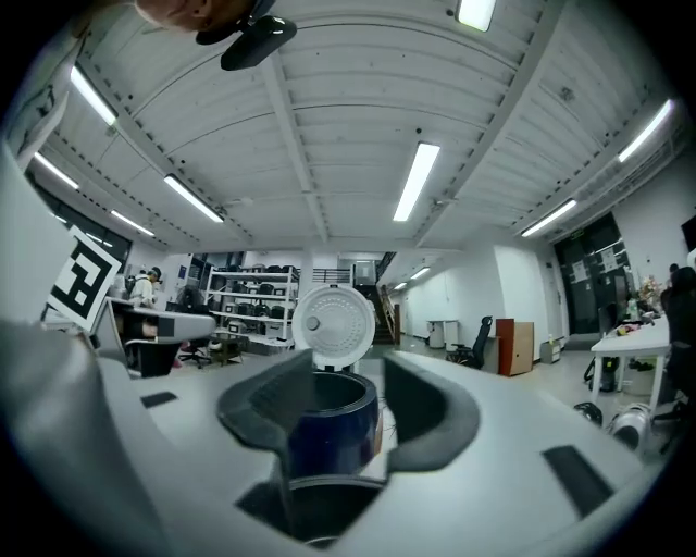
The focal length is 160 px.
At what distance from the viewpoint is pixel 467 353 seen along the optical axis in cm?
213.9

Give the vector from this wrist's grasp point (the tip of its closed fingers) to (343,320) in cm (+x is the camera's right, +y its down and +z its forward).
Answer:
(-0.9, 10.4, 40.6)

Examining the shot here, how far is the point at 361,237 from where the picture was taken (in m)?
3.588

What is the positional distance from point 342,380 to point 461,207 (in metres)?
3.041

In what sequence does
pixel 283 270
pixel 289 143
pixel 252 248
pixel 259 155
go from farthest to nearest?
pixel 252 248 > pixel 283 270 > pixel 259 155 > pixel 289 143

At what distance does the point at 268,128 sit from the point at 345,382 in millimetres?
2140

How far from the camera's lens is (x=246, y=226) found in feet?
10.245

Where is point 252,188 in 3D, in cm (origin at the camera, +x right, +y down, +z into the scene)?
(-142.7, -124.5, 209.9)

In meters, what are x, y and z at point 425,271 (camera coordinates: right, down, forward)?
(2.385, -0.008, 4.732)

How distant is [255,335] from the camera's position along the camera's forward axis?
9.310 feet

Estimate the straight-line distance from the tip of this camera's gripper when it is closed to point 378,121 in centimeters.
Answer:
191.0

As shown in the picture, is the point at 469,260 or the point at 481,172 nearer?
the point at 481,172

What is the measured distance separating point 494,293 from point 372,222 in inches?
105.98

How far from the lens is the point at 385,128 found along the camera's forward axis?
130.5 cm

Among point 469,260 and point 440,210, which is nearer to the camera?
point 440,210

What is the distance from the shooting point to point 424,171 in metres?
1.357

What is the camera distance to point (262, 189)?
2145 millimetres

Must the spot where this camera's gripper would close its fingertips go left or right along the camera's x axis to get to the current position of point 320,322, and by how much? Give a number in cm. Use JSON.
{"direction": "left", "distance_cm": 8.4}

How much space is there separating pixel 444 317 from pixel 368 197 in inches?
146.24

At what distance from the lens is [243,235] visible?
3268 mm

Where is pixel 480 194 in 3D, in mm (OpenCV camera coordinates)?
(2020, -1186, 1957)

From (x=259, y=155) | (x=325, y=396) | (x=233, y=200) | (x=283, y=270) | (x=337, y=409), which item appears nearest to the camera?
(x=337, y=409)

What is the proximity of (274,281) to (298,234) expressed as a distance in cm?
113.8

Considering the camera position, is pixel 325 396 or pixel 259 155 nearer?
pixel 325 396

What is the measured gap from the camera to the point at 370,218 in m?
2.862

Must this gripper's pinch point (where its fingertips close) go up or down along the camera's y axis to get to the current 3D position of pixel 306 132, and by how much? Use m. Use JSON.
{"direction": "up", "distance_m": 1.497}

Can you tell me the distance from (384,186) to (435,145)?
105.2cm
